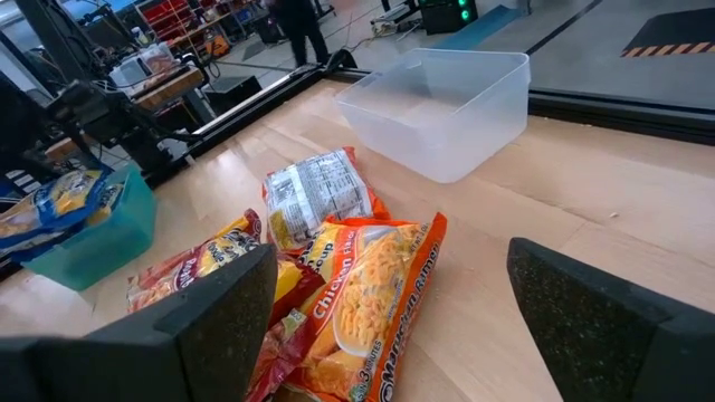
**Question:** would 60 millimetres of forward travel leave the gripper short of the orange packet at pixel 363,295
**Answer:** yep

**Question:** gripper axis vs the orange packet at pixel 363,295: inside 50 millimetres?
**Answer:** nope

